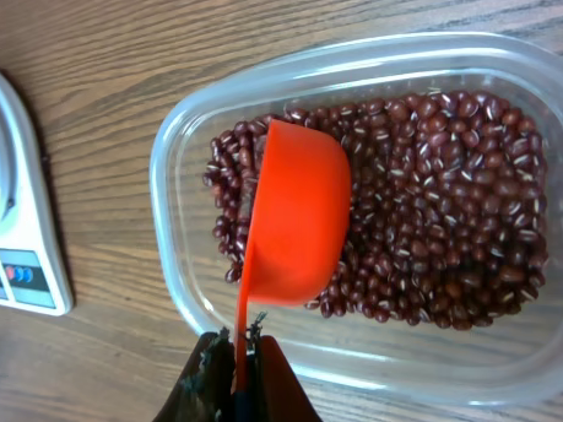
Input: I'd like the distance from the camera to pixel (42, 367). No need to be exact.
Output: 380 mm.
Input: I'd like to know which is nearer the camera: pixel (541, 264) or pixel (313, 99).
Output: Pretty sure it's pixel (541, 264).
Input: Could you work out the distance between pixel (276, 309) and pixel (42, 367)? No need to be exact.
Output: Around 291 mm, point to point.
Input: Measure how far pixel (510, 250) and pixel (541, 264) are from each other. No need to be exact.
Output: Around 10 mm.
Input: Work out which of pixel (344, 324) and pixel (185, 333) is closer to the camera.
Output: Pixel (344, 324) is the nearer one.
Input: Camera distance of pixel (276, 309)? No need to be exact.
Output: Close to 243 mm.
Input: Compute the depth of pixel (510, 250) in camera coordinates. No need to be exact.
Output: Depth: 148 mm.
